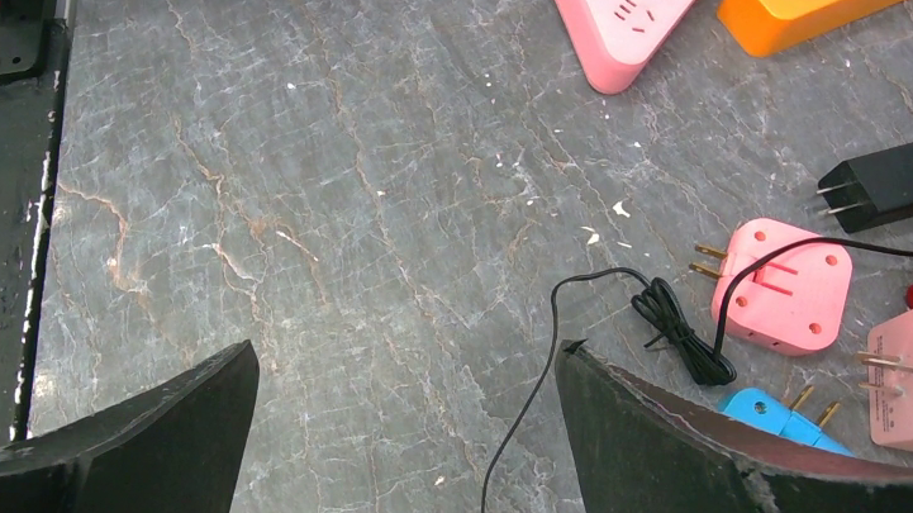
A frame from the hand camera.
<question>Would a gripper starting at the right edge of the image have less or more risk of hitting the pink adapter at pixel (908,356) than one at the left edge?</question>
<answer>more</answer>
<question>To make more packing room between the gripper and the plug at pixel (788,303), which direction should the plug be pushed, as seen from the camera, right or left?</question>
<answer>right</answer>
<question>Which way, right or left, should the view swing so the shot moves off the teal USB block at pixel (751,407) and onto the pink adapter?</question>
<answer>right</answer>
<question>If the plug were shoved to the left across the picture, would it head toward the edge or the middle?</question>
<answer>the middle</answer>
